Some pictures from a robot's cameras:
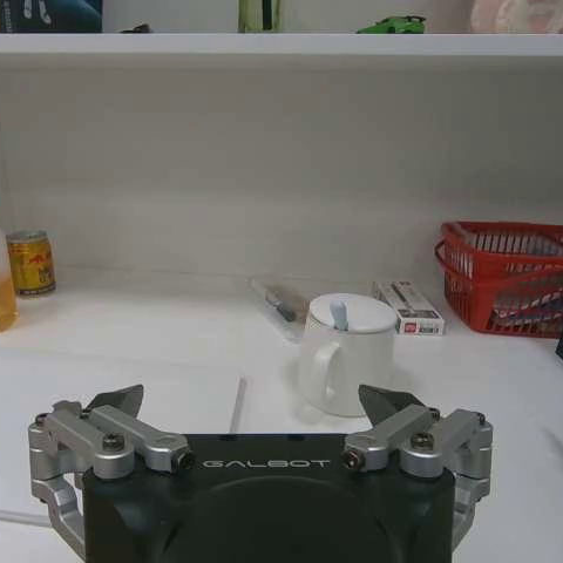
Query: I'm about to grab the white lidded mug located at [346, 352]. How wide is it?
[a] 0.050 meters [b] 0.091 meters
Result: [b]
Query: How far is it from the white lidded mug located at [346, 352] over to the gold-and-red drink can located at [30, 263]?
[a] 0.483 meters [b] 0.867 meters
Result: [a]
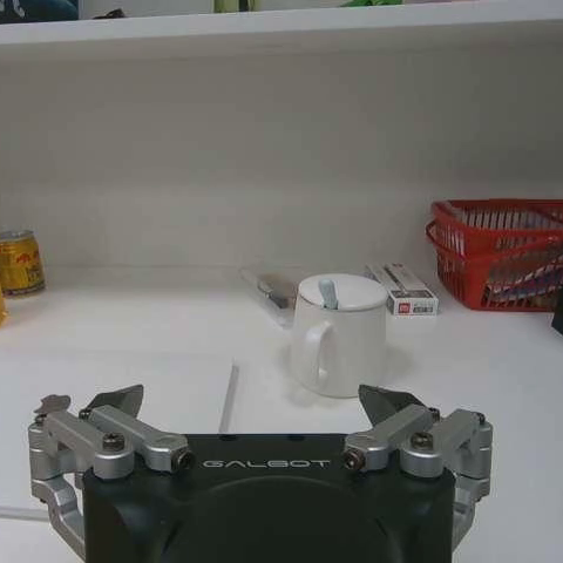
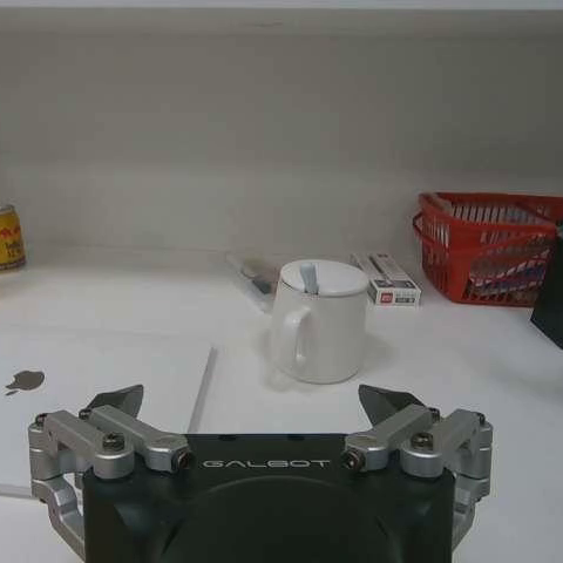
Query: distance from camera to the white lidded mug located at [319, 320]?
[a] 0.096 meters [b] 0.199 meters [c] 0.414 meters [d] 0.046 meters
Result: [c]
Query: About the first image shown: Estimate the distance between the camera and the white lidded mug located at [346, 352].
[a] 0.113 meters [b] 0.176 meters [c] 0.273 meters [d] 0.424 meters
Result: [d]
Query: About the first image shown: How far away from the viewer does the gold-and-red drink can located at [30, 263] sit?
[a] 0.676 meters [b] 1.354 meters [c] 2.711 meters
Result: [a]
